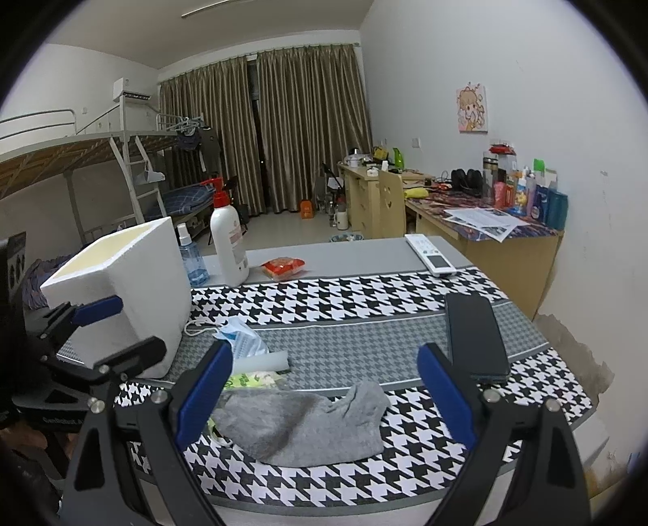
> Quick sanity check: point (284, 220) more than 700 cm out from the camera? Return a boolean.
False
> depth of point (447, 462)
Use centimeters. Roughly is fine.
15 cm from the camera.
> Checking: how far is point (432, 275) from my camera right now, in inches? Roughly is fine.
Approximately 17 in.
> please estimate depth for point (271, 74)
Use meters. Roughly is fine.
2.77 m.
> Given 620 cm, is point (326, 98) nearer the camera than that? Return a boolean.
True
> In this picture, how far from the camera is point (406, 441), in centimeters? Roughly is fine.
Maybe 18 cm.
